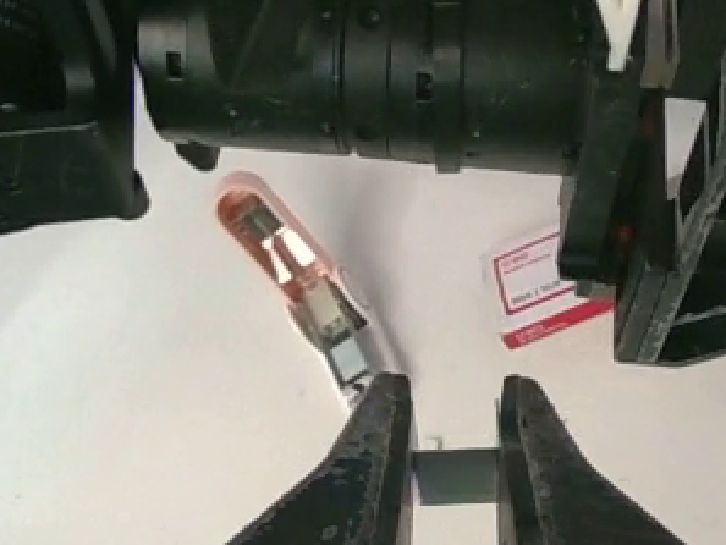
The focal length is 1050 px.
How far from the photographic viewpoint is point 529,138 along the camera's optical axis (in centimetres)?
24.3

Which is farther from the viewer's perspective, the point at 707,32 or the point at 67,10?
the point at 707,32

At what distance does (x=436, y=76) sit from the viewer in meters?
0.24

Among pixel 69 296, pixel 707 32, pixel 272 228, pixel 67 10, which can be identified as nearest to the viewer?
pixel 67 10

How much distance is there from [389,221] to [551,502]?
0.36 m

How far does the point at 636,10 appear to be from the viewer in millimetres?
199

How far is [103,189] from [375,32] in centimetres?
7.4

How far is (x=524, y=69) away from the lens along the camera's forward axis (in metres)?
0.23

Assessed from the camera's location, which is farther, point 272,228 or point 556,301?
point 272,228

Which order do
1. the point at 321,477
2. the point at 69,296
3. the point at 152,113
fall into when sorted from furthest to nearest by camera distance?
the point at 69,296
the point at 152,113
the point at 321,477

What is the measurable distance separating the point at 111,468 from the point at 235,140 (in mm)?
253

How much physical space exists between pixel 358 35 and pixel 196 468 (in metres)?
0.26

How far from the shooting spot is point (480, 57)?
0.23 meters

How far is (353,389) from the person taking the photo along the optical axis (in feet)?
1.34

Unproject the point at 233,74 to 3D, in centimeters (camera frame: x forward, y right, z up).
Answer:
(24.3, -2.9, 4.5)

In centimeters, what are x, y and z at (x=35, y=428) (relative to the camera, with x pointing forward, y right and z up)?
(50.8, -15.1, -7.3)

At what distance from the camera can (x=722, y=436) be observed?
1.116 feet

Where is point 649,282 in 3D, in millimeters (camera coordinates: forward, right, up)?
(238, 66, -2)

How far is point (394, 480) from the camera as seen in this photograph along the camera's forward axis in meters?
0.10

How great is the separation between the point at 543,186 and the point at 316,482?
0.33 metres

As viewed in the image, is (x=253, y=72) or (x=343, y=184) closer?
(x=253, y=72)

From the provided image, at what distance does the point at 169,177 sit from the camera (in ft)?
1.76
